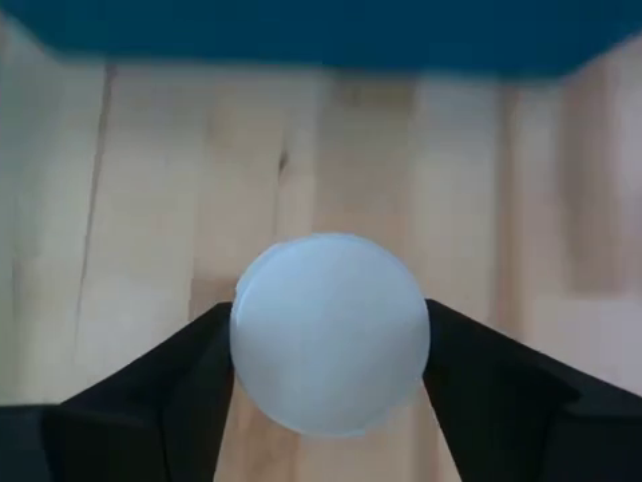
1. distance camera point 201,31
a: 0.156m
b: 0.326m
a
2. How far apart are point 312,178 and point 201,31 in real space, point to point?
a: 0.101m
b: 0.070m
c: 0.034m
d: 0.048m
b
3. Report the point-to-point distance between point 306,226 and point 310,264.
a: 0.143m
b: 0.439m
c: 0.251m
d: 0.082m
d
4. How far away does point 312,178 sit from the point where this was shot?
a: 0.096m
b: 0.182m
b
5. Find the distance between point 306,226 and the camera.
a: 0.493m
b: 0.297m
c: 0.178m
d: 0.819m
c
